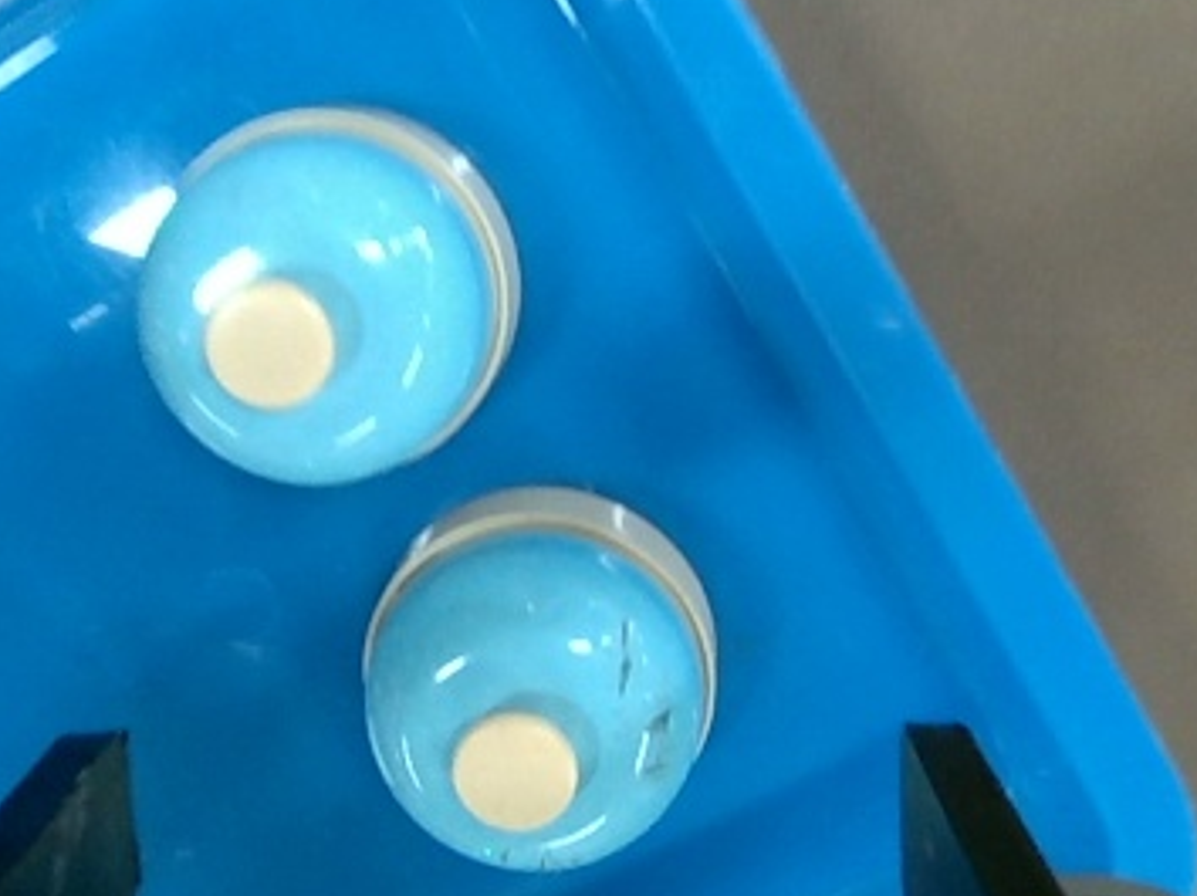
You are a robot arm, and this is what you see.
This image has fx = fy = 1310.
required jaw opening for the light blue dome bell seen at (329,302)	2.4 in
the cream button seen at (268,339) camera distance	7.9 in
the cream button seen at (268,339) width across	0.8 in
camera depth of the light blue dome bell seen at (329,302)	8.0 in
